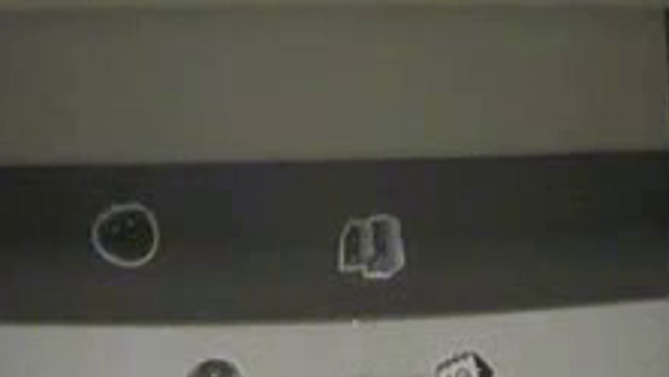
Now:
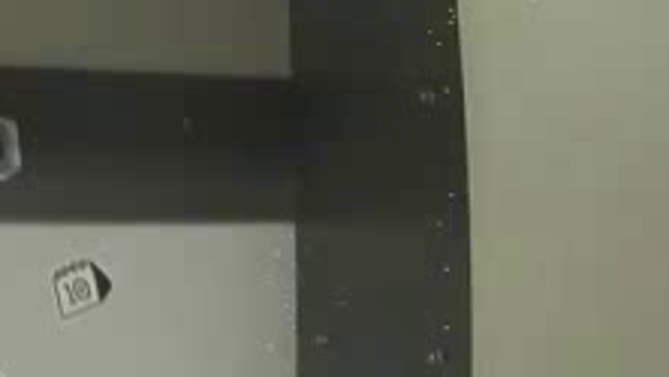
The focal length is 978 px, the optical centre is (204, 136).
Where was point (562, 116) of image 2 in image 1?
out of view
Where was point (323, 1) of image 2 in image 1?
out of view
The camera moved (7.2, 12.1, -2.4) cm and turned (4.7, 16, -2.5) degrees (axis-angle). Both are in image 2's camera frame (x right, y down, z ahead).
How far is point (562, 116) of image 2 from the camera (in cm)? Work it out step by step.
Match in image 1: out of view, so can't triangulate
Depth ≈ 38.5 cm
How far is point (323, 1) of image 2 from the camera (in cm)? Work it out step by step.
Match in image 1: out of view, so can't triangulate
Depth ≈ 65.0 cm
